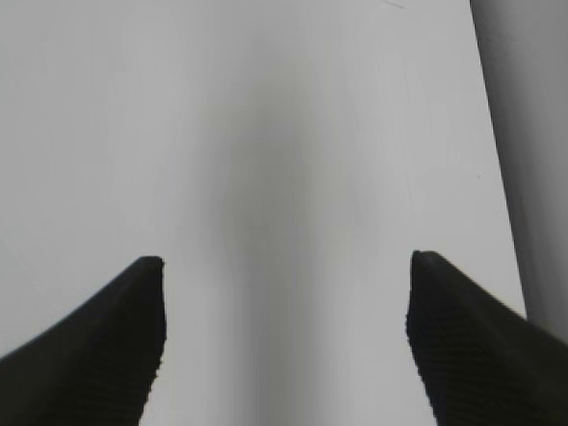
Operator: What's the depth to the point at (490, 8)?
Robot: 35.8 centimetres
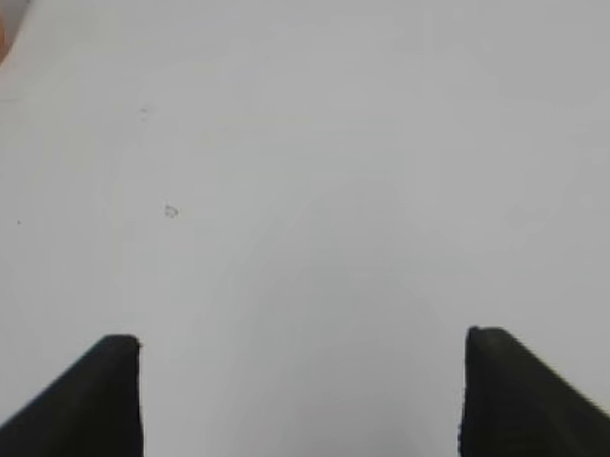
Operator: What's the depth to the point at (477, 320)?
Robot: 40.0 centimetres
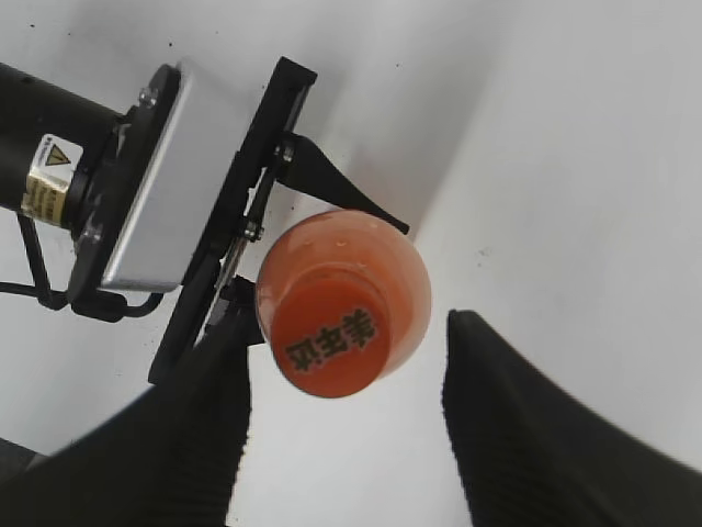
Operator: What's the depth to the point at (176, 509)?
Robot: 7.4 centimetres
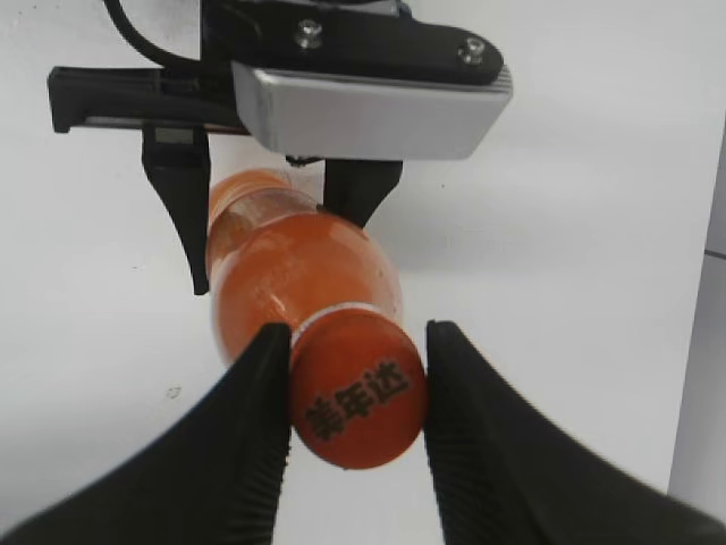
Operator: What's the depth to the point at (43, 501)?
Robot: 34.3 centimetres
